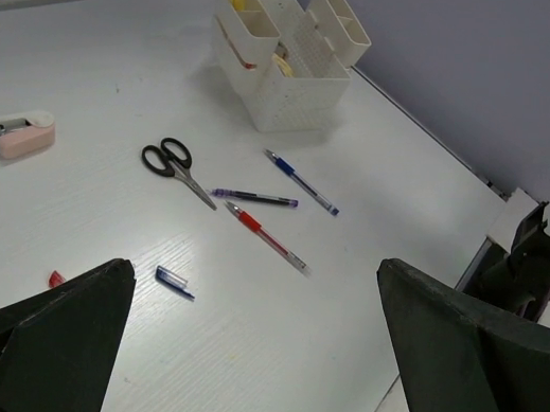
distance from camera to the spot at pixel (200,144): 55.4 cm.
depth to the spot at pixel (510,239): 68.1 cm.
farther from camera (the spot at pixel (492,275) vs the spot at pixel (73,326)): The spot at pixel (492,275).
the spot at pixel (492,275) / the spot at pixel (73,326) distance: 57.7 cm.
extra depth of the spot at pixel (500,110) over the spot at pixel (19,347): 66.6 cm.
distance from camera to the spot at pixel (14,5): 59.1 cm.
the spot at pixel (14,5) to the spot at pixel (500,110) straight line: 80.1 cm.
